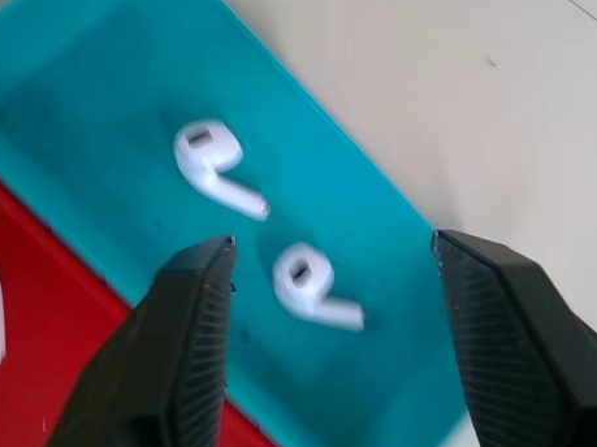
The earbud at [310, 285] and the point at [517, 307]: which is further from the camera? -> The earbud at [310, 285]
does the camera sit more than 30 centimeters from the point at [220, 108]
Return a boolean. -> False
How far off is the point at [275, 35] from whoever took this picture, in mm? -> 219 millimeters
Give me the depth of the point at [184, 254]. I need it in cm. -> 9.7 centimeters
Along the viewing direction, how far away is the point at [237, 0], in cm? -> 21.4 centimeters
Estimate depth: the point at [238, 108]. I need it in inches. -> 8.5 inches
